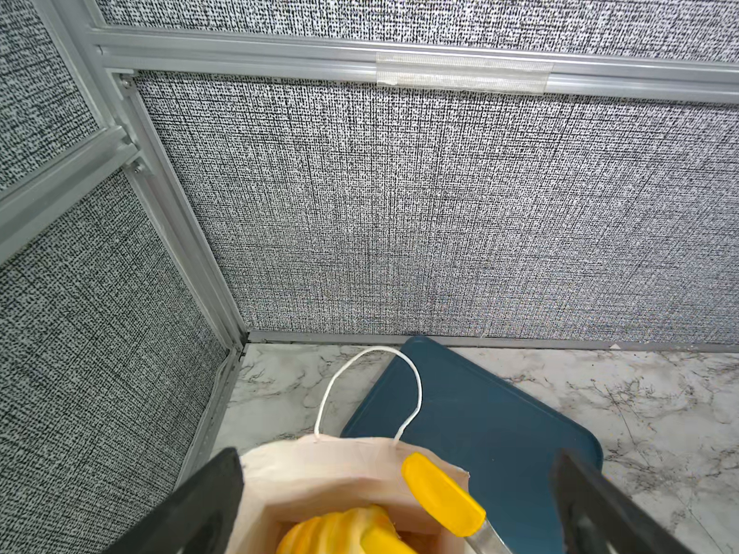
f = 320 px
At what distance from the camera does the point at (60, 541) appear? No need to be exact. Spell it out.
Thirty-six centimetres
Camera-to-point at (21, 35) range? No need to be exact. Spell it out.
Thirty-one centimetres
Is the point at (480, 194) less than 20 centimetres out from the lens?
Nope
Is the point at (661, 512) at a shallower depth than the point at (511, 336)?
Yep
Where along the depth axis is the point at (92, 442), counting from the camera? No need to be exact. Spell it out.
Thirty-nine centimetres
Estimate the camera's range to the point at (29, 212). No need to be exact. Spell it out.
Thirty centimetres
